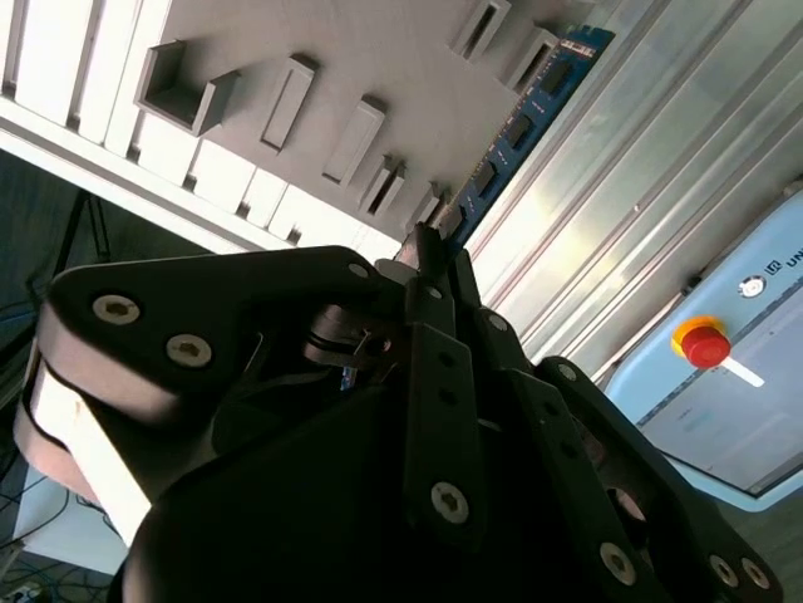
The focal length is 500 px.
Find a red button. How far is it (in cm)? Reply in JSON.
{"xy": [704, 344], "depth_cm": 34.1}
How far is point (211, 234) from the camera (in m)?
0.36
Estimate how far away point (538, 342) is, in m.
0.41
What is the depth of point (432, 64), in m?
0.29
